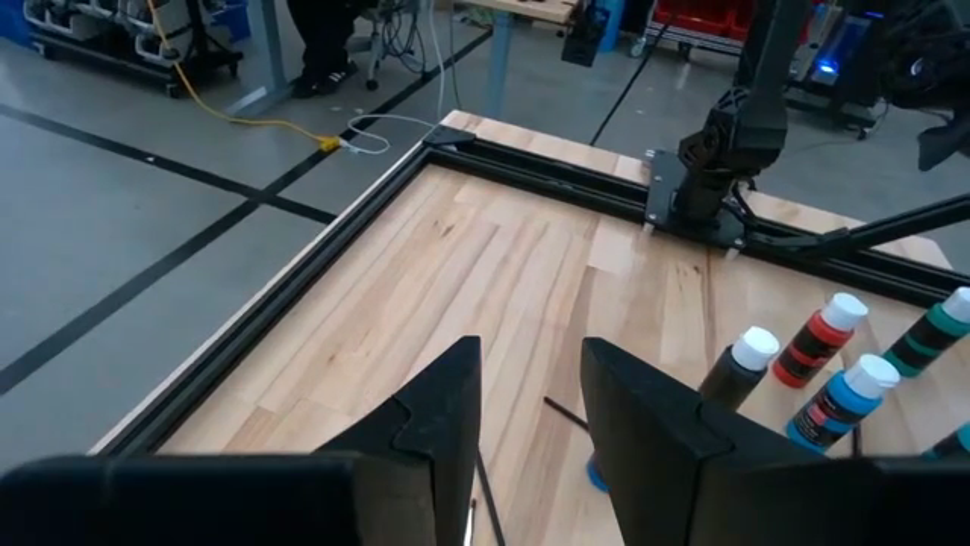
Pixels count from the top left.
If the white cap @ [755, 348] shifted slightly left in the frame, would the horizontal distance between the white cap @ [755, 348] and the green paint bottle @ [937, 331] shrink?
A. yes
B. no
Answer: B. no
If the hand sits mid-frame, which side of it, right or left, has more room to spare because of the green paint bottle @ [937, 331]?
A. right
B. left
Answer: B. left
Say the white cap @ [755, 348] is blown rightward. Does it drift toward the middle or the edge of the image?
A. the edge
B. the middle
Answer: A. the edge
